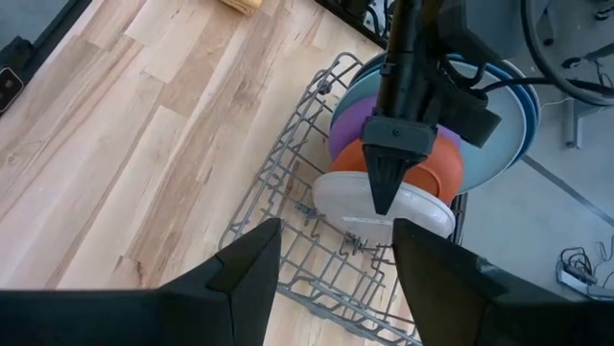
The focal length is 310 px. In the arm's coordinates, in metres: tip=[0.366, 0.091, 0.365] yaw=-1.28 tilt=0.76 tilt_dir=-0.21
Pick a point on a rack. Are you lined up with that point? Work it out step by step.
Rack: at (288, 192)
Spot straight below the gripper: (206, 256)
Offset right in the picture ≈ 0.117 m
Offset up in the picture ≈ 0.102 m
Picture right, in the arm's axes = (cos(yaw), sin(yaw)) = (cos(-1.28), sin(-1.28)) = (0.287, -0.958)
Picture up, in the arm's axes = (-sin(yaw), cos(yaw)) = (0.958, 0.287)
Move = offset right × picture right + offset up × picture up = 0.117 × (0.287, -0.958) + 0.102 × (0.958, 0.287) = (0.131, -0.083) m
Goal = tip + move = (0.366, 0.091) + (0.131, -0.083) = (0.497, 0.008) m
Distance to move = √(0.131² + (-0.083)²) = 0.155 m
Lined up (within 0.02 m)? 0.155 ≥ 0.02, so no
